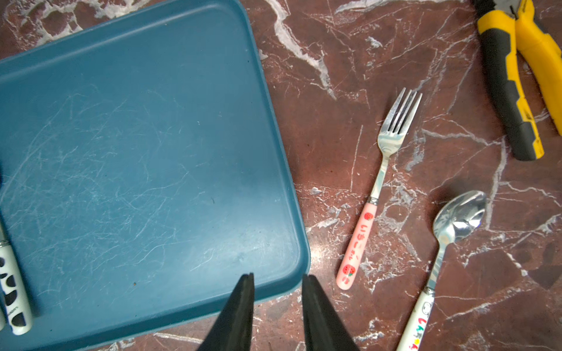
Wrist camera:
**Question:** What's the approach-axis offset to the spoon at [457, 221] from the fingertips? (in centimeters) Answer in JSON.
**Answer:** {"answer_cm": 7.7}

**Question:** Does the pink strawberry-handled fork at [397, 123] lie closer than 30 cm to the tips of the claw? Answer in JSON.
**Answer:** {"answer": true}

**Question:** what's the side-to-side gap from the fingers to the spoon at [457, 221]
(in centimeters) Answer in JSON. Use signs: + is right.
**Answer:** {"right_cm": 16.0}

